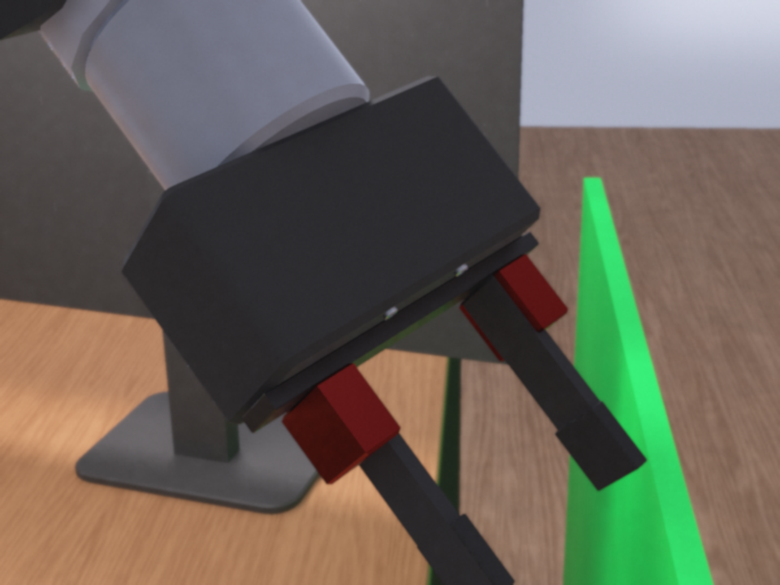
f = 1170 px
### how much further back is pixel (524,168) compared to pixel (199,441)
329.5 cm

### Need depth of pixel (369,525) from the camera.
98.7 cm

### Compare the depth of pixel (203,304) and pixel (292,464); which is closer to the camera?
pixel (203,304)

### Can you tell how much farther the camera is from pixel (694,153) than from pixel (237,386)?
416.5 cm

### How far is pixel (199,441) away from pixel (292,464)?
8.7 cm

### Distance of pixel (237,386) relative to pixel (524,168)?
408.1 cm

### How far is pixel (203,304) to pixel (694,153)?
437.9 cm

